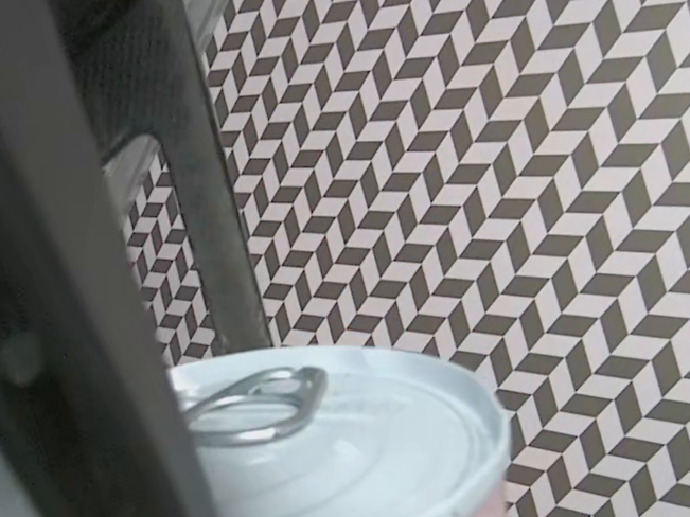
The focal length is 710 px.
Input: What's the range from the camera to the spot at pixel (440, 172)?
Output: 68cm.
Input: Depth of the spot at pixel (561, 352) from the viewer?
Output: 62cm.
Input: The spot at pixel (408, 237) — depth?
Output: 69cm.
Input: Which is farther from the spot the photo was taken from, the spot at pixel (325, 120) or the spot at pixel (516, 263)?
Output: The spot at pixel (325, 120).
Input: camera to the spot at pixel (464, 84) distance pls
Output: 68cm.
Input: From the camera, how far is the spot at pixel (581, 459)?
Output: 60cm.
